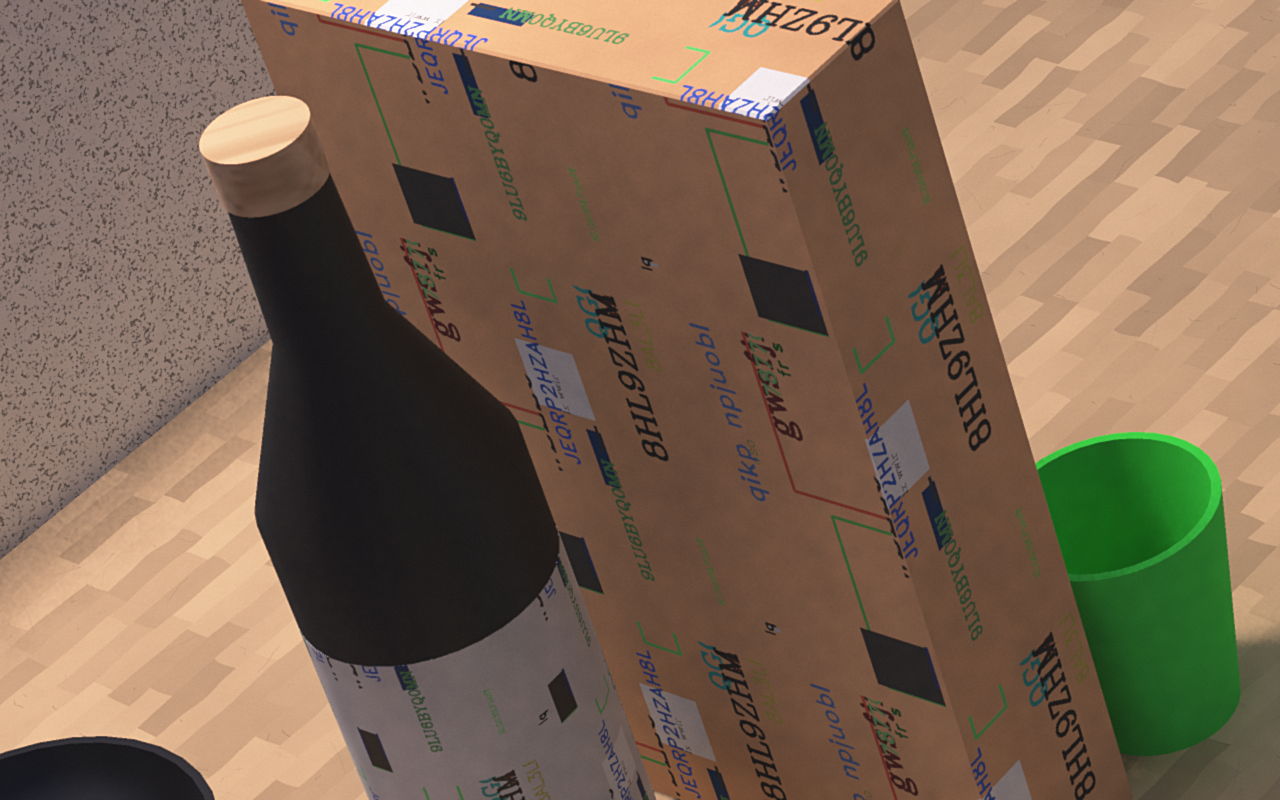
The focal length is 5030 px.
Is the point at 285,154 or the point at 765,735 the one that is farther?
the point at 765,735

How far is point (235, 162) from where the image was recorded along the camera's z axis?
1.28 meters

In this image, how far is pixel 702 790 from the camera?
4.918 feet

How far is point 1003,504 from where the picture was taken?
1.38 metres

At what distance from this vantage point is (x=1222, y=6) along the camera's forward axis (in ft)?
5.84

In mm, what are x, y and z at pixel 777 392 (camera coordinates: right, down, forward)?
(37, -2, 1341)

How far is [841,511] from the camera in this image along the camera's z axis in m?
1.36

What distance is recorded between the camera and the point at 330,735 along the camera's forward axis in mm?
1585

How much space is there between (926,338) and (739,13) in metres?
0.10

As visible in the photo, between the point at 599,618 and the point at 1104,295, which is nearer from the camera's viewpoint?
the point at 599,618

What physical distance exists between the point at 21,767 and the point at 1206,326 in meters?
0.41

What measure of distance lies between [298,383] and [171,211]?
0.42 m

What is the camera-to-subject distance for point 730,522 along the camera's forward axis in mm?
1397

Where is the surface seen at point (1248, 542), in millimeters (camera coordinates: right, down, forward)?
(186, 44, 1536)

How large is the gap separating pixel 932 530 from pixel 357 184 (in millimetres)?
195

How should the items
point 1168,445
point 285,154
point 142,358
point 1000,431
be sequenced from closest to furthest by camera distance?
point 285,154
point 1000,431
point 1168,445
point 142,358

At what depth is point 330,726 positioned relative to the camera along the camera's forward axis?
1.59 m
